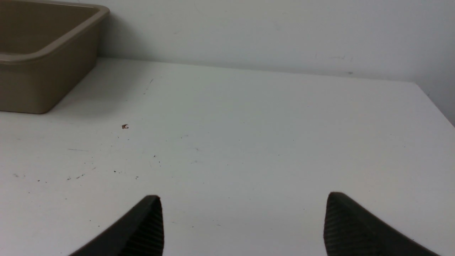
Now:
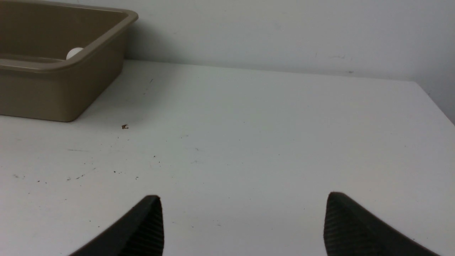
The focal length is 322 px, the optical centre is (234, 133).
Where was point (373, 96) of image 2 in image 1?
[372, 97]
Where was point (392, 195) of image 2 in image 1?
[391, 196]
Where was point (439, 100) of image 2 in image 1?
[439, 101]
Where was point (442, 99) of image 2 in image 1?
[442, 100]
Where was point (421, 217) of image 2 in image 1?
[420, 218]
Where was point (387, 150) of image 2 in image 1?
[387, 151]
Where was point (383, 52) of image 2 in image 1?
[383, 53]
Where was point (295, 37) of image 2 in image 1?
[295, 37]
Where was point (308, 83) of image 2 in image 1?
[308, 84]
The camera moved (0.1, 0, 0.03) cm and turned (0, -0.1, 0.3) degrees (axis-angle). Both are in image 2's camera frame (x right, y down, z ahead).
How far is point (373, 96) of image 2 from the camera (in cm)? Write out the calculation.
Match in image 1: (372, 97)
Lens distortion: small
Without the rotation = (372, 97) rotated by (0, 0.1, -0.3) degrees = (372, 96)
Parallax in x = 372 - 373 = -1 px, too small to triangulate
Estimated depth ≈ 51.0 cm
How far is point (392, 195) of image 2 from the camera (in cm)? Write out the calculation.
Match in image 1: (391, 196)
Lens distortion: small
Without the rotation = (391, 196) rotated by (0, 0.1, -0.3) degrees = (392, 195)
Parallax in x = 392 - 392 = 0 px, too small to triangulate
Estimated depth ≈ 33.4 cm
